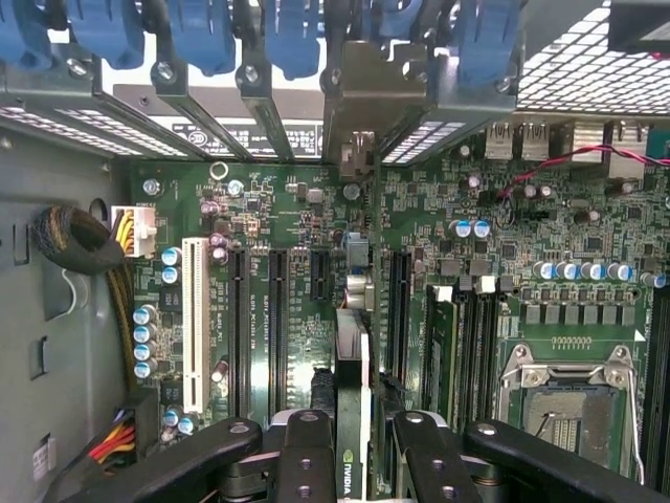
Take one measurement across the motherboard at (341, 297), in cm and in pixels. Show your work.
Physical size: about 27.4 cm
Edge pixels: (135, 284), (651, 319)
Size in pixels = sqrt((651 - 135)^2 + (319 - 284)^2) = 517 px
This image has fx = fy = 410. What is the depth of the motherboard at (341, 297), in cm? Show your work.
Depth = focal length * physical size / size in pixels = 410 * 27.4 / 517 = 21.7 cm
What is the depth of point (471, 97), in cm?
10.1
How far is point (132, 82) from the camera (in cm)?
10.0
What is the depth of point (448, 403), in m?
0.208
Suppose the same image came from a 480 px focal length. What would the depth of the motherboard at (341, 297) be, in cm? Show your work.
Depth = focal length * physical size / size in pixels = 480 * 27.4 / 517 = 25.4 cm
